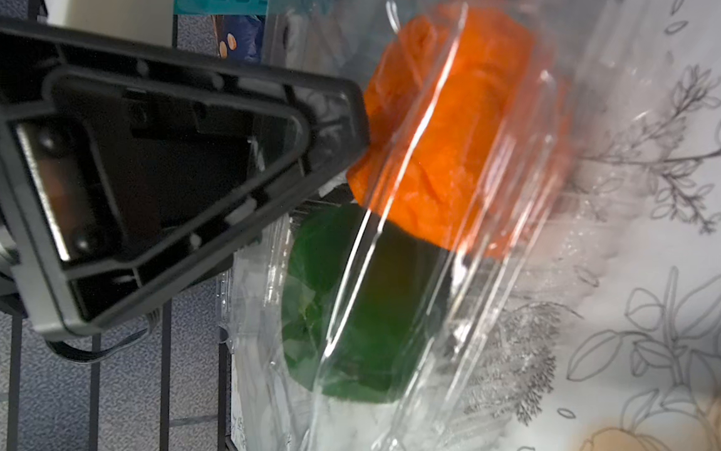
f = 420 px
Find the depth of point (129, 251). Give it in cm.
It's about 11.6 centimeters away.

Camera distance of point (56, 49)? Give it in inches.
Depth: 4.4 inches.

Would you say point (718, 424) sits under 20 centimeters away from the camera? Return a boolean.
true

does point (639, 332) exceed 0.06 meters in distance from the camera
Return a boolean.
true

